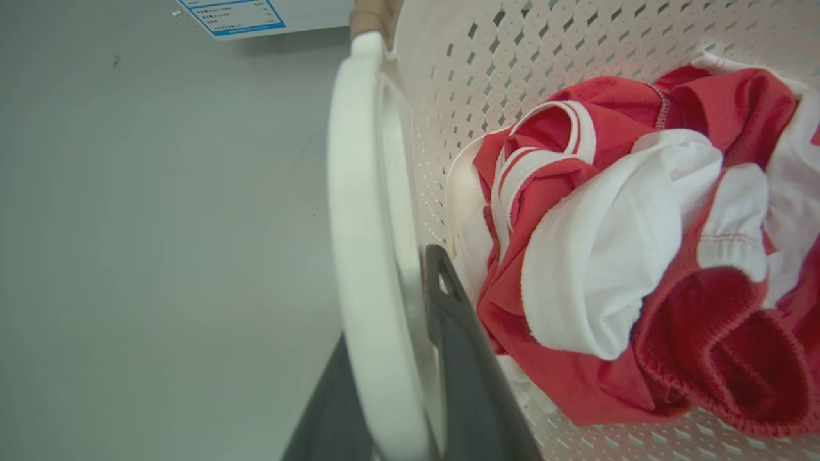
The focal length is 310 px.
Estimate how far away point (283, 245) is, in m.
0.22
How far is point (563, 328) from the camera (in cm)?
12.6
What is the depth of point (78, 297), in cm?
21.8
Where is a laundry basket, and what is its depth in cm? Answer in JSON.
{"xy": [453, 64], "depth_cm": 13.9}
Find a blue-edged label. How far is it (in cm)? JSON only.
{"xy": [243, 16], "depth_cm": 22.0}
